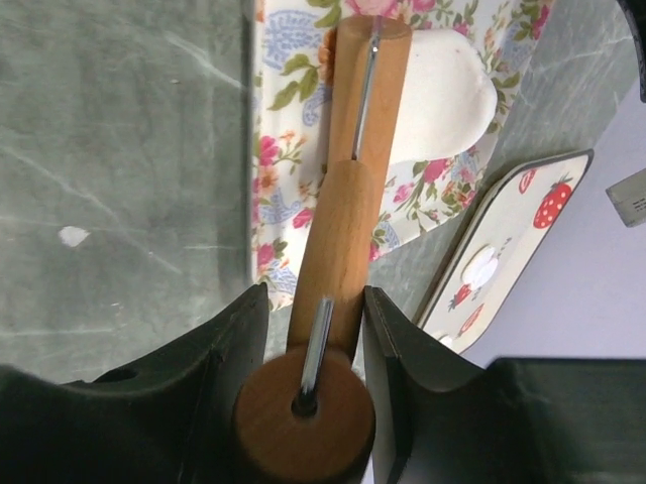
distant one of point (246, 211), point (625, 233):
Point (625, 233)
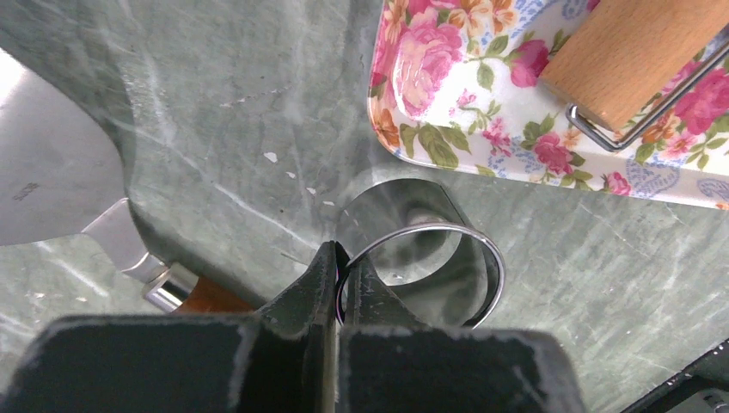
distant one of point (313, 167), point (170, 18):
Point (313, 167)
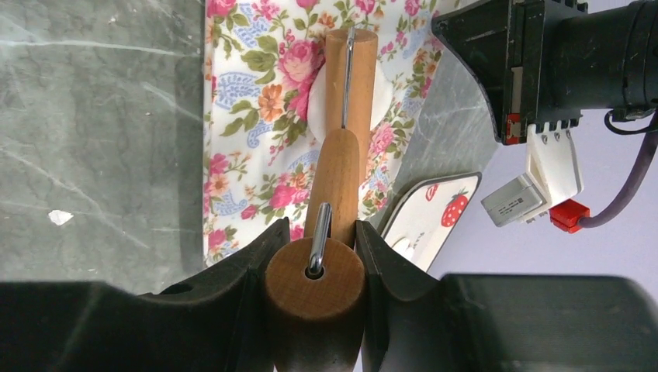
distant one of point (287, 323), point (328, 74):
Point (328, 74)
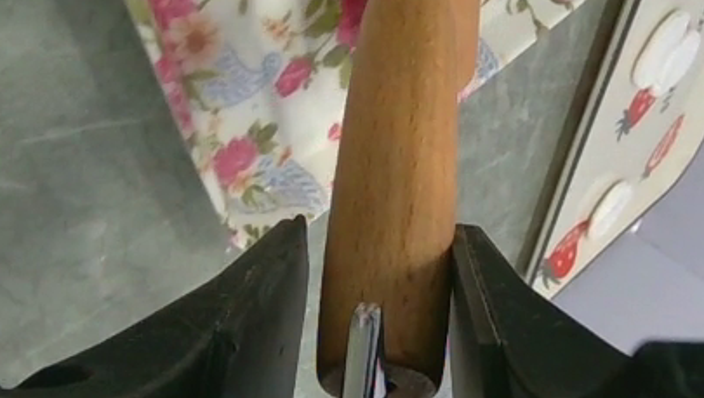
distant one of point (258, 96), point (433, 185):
Point (258, 96)
